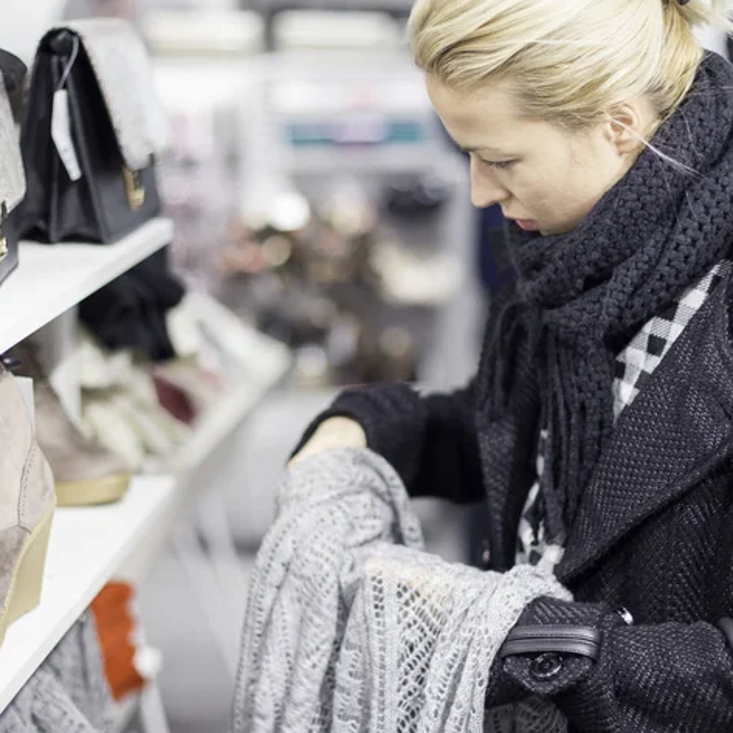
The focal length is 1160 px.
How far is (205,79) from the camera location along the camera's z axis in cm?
377

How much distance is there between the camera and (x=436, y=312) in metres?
3.83

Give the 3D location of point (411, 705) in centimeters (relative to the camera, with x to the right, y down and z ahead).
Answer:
(4, 33, 114)

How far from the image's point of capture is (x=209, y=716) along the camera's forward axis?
256cm

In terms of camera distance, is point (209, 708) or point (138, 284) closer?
point (138, 284)

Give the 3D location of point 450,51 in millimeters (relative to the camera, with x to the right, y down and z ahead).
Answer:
(79, -297, 1092)

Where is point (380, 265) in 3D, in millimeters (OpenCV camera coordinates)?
(44, -319, 3683)

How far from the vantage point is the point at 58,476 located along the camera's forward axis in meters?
1.42

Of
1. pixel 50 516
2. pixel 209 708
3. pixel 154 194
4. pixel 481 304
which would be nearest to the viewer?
pixel 50 516

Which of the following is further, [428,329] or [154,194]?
[428,329]

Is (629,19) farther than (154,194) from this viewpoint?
No

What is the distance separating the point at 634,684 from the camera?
3.28ft

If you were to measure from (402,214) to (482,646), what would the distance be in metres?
2.71

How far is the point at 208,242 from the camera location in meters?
3.59

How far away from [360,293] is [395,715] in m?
2.74

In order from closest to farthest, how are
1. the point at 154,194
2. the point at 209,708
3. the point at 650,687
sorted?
1. the point at 650,687
2. the point at 154,194
3. the point at 209,708

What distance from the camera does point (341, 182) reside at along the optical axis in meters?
3.77

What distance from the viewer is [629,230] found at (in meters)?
1.08

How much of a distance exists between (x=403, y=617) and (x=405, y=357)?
8.74 ft

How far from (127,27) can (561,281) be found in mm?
804

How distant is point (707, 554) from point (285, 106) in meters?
2.93

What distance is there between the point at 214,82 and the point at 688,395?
296 cm

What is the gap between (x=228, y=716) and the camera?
253 cm
